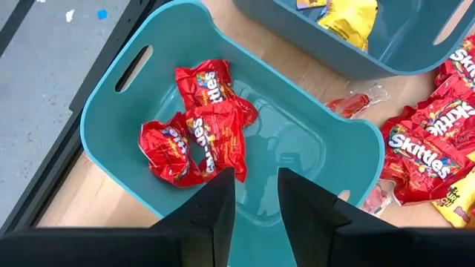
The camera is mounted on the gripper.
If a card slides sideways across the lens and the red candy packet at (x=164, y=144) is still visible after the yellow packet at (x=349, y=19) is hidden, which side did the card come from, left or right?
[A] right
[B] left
A

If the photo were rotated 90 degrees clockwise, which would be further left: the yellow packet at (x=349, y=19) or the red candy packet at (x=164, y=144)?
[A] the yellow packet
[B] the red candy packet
B

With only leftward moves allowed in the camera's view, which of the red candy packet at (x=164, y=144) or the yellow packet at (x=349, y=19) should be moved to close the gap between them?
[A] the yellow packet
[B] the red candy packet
A

